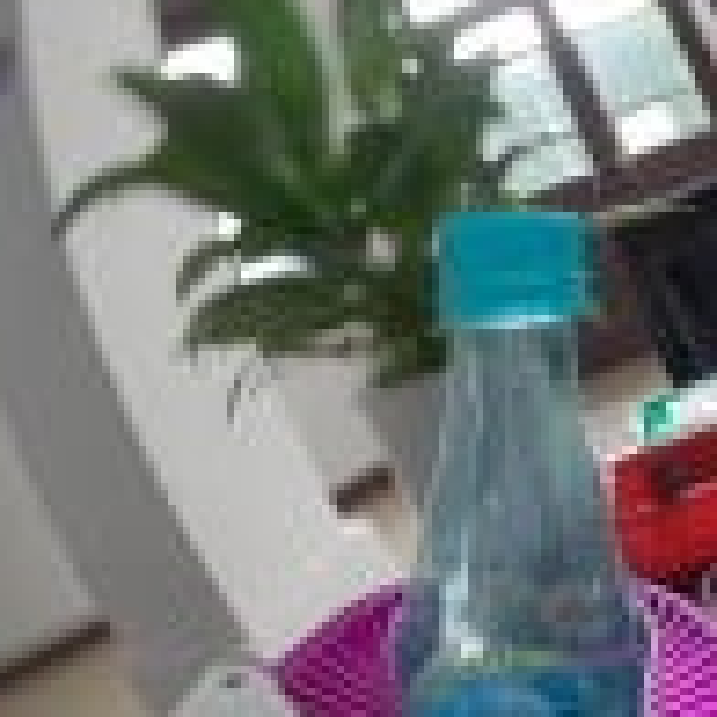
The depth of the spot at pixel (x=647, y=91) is 10.3 feet.
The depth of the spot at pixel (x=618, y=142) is 10.8 feet.
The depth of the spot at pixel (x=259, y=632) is 4.1 feet.
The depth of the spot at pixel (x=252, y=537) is 4.4 feet.
